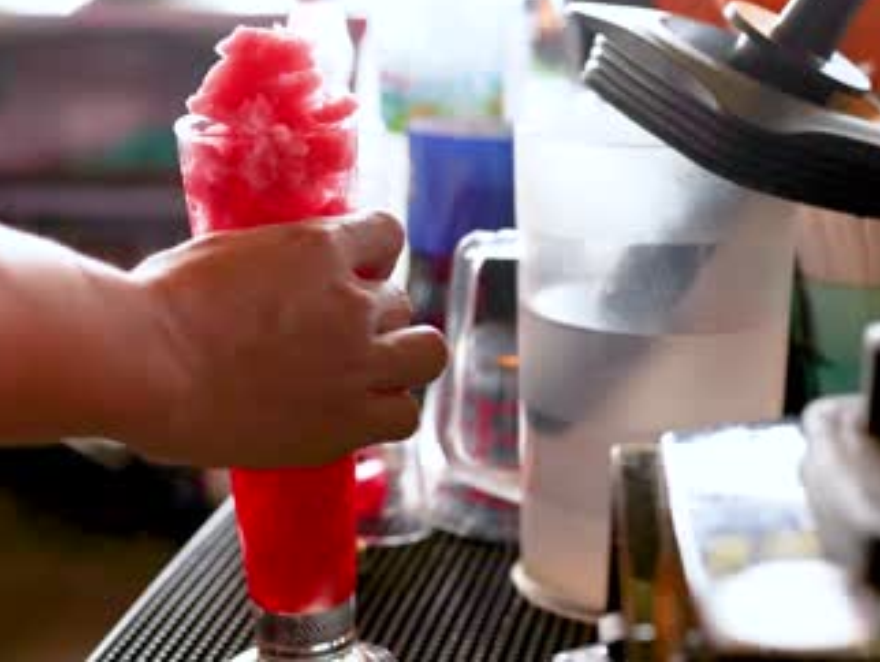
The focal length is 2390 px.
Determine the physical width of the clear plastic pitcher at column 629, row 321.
5.3 inches.

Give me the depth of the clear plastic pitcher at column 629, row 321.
47.0 inches.

